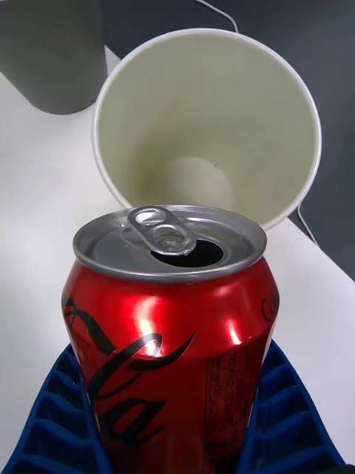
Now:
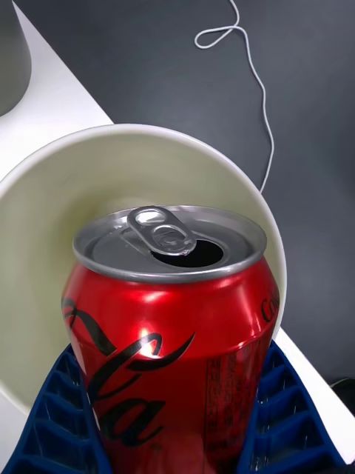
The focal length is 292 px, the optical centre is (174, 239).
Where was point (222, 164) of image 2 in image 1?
[261, 50]
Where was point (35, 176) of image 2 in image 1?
[136, 72]
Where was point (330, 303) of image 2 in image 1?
out of view
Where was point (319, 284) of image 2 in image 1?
out of view
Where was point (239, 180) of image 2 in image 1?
[274, 60]
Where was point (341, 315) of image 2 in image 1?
out of view
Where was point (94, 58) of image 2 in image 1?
hidden
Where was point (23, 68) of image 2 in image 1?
[105, 70]
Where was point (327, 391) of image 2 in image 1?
out of view
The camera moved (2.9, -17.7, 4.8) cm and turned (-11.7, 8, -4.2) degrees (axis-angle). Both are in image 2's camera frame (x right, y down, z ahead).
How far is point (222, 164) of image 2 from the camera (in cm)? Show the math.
Same point in image 1: (261, 50)
Lens distortion: small
With the camera's turn undone = (261, 50) rotated by (11.7, -8, 4.2) degrees = (246, -32)
Shift in y = -32 − 164 = -196 px
Pixels from centre = -32 − 239 = -271 px
Depth = (focal length × move down − pixels from centre × move ahead) ÷ shift = (292 × (-17.7) − (-271) × 4.8) ÷ (-196) = (-5168.4 − (-1300.8)) ÷ (-196) = -3867.6 ÷ (-196) = 19.7 cm
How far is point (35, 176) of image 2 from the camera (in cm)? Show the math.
Same point in image 1: (136, 72)
Lens distortion: small
With the camera's turn undone = (136, 72) rotated by (11.7, -8, 4.2) degrees = (101, -30)
Shift in y = -30 − 176 = -206 px
Pixels from centre = -30 − 239 = -269 px
Depth = (focal length × move down − pixels from centre × move ahead) ÷ shift = (292 × (-17.7) − (-269) × 4.8) ÷ (-206) = (-5168.4 − (-1291.2)) ÷ (-206) = -3877.2 ÷ (-206) = 18.8 cm
